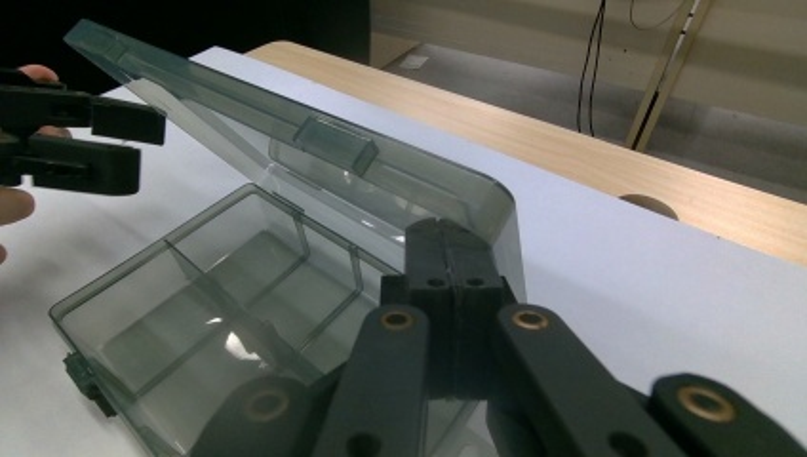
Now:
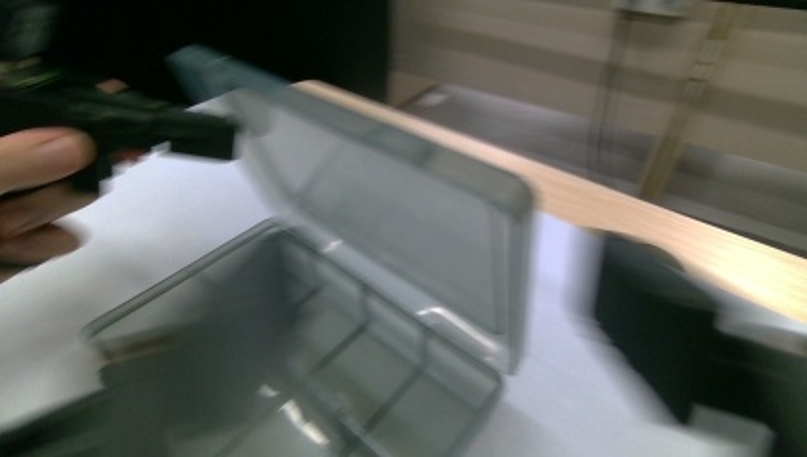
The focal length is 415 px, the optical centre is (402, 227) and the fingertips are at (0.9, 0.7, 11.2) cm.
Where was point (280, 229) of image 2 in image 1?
[260, 193]
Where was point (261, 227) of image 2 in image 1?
[240, 192]
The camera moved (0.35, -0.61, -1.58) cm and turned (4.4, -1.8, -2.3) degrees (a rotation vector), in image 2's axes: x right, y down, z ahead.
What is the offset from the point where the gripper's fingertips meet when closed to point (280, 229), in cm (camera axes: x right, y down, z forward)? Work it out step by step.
In image 1: (260, 193)
Lens distortion: small
With the camera's turn undone = (260, 193) rotated by (-4.4, 1.8, 2.3) degrees = (276, 220)
Parallax in y = 220 - 229 = -9 px, too small to triangulate
Depth by eye ~ 29.7 cm
Right of the camera = (x - centre x) * depth / focal length = (280 - 402) * 29.7 / 415 = -8.7 cm
Down from the camera = (y - centre y) * depth / focal length = (229 - 227) * 29.7 / 415 = 0.1 cm
From the fingertips = (right, down, depth) - fingertips = (-8.7, 0.1, 29.7) - (0.9, 0.7, 11.2) = (-9.6, -0.6, 18.5) cm
Would the fingertips close on that exact spot? no
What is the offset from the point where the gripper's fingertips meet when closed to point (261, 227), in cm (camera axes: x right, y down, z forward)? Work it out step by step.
In image 1: (240, 192)
Lens distortion: small
With the camera's turn undone = (240, 192) rotated by (-4.4, 1.8, 2.3) degrees = (256, 218)
Parallax in y = 218 - 227 = -9 px, too small to triangulate
Depth by eye ~ 30.1 cm
Right of the camera = (x - centre x) * depth / focal length = (261 - 402) * 30.1 / 415 = -10.2 cm
Down from the camera = (y - centre y) * depth / focal length = (227 - 227) * 30.1 / 415 = 0.0 cm
From the fingertips = (right, down, depth) - fingertips = (-10.2, 0.0, 30.1) - (0.9, 0.7, 11.2) = (-11.1, -0.7, 18.9) cm
Would the fingertips close on that exact spot? no
